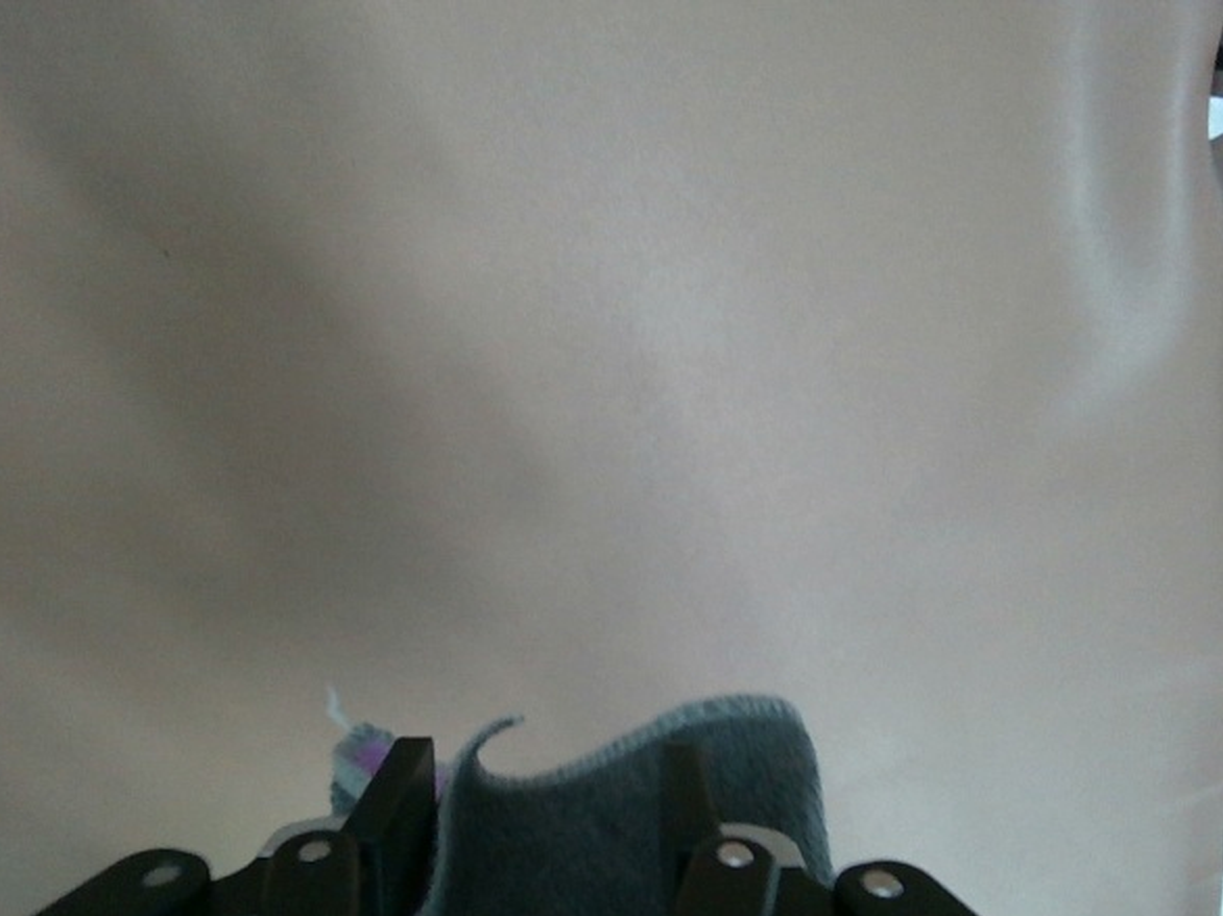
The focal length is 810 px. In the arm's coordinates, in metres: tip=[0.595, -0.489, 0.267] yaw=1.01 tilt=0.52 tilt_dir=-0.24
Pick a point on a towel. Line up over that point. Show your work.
Towel: at (591, 856)
Spot straight below the gripper: (546, 815)
Offset right in the picture: about 0.007 m
Offset up in the picture: about 0.004 m
Picture right, in the arm's axes = (cos(yaw), sin(yaw)) = (cos(1.01), sin(1.01)) = (0.532, 0.847)
Picture up, in the arm's axes = (-sin(yaw), cos(yaw)) = (-0.847, 0.532)
Move = offset right * picture right + offset up * picture up = 0.007 * (0.532, 0.847) + 0.004 * (-0.847, 0.532) = (0.000, 0.008) m
Goal = tip + move = (0.595, -0.489) + (0.000, 0.008) = (0.595, -0.481) m
Length of the move = sqrt(0.000^2 + 0.008^2) = 0.008 m
Lined up before moving (within 0.02 m)? 0.008 < 0.02, so yes
